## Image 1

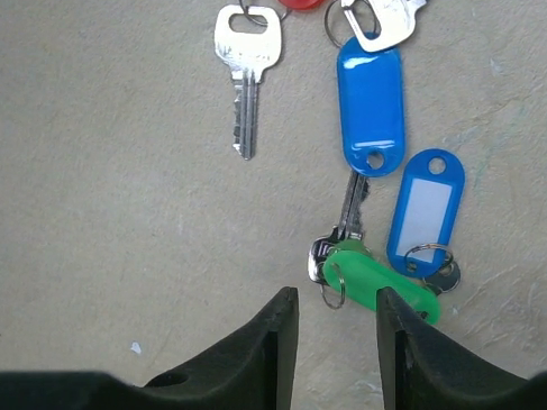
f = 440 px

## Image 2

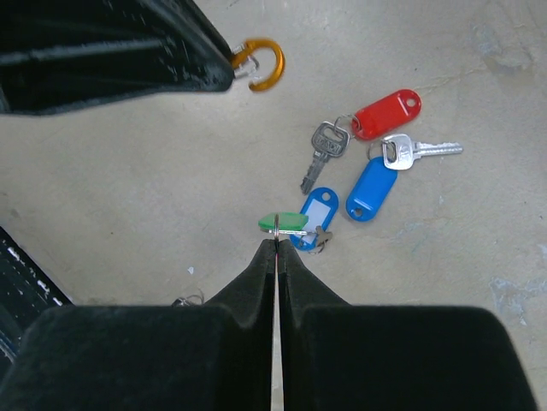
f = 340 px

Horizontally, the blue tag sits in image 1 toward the right.
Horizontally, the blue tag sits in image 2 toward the right.
